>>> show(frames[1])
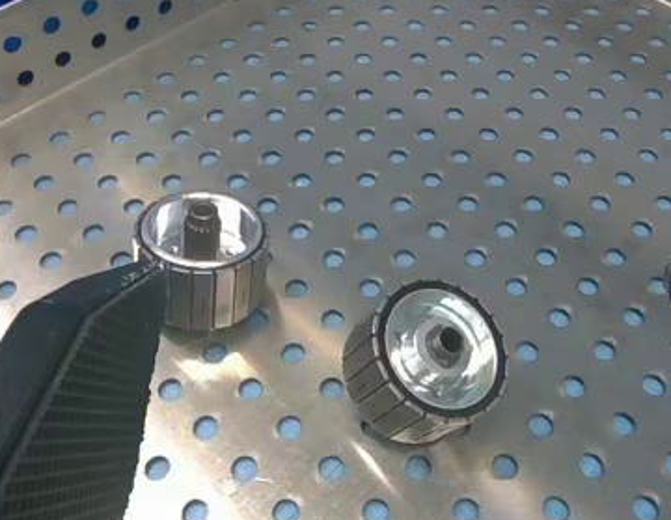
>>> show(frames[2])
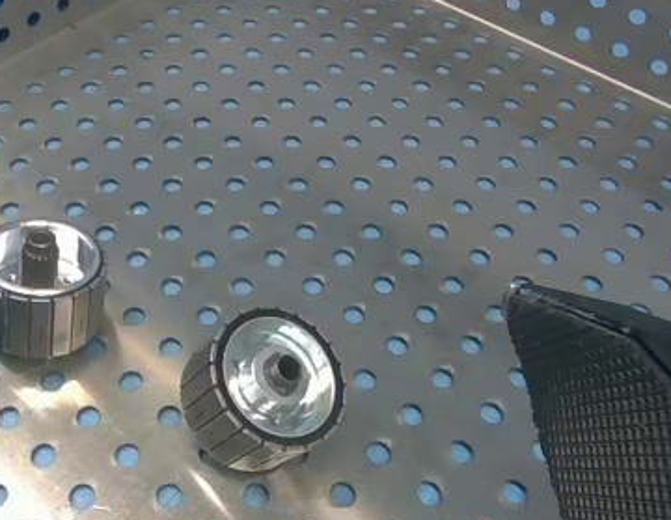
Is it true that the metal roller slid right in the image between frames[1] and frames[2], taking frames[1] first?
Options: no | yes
no

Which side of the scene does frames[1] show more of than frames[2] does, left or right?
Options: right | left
left

